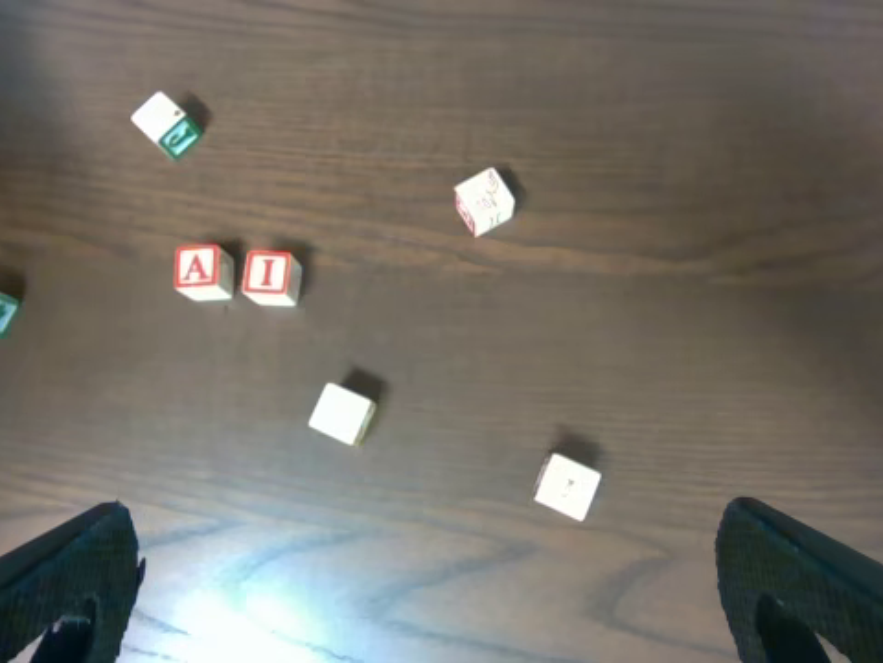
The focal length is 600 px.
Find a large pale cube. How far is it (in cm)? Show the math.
Pixel: (567, 479)
Endpoints: (539, 475), (593, 498)
Size in pixels = √((593 − 539)² + (498 − 475)²) = 59 px
Real size ≈ 3.4 cm
Distance = focal length × real size / size in pixels = 600 × 3.4 / 59 = 34.6 cm
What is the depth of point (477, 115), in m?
0.45
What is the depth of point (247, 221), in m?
0.44
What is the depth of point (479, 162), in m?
0.44
